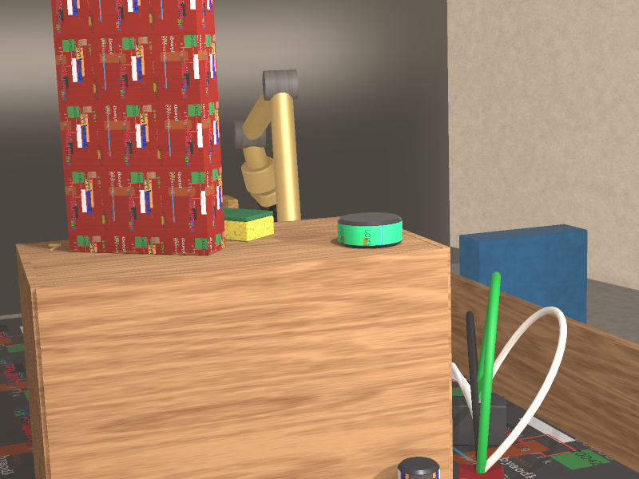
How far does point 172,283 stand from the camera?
1.27 metres

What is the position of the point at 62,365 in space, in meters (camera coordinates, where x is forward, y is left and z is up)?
(1.246, 0.294, -0.144)

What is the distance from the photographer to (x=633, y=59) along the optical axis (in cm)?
568.8

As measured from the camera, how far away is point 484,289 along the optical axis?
7.334 ft

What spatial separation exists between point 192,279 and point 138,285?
63mm

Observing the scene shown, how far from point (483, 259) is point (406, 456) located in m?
3.34

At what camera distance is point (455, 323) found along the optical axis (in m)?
2.37

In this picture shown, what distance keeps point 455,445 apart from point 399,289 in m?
0.52

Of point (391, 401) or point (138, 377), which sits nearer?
point (138, 377)

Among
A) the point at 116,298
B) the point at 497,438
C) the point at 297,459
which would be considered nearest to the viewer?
the point at 116,298

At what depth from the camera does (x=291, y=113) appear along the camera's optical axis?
6.588ft

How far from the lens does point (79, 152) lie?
1409 millimetres

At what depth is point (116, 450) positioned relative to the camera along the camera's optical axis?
4.207 feet

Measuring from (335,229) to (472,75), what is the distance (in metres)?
5.48

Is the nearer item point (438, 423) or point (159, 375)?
point (159, 375)

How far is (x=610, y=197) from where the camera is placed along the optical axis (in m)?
5.94

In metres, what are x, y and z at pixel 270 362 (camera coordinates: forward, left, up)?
(1.326, 0.060, -0.150)

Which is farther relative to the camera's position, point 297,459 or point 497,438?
point 497,438

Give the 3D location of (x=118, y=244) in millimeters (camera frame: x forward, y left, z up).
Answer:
(1416, 262, -7)

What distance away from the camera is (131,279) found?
1259 millimetres

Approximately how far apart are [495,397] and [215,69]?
30.26 inches

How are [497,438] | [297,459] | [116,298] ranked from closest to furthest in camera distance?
1. [116,298]
2. [297,459]
3. [497,438]

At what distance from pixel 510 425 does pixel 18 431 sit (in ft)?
2.83
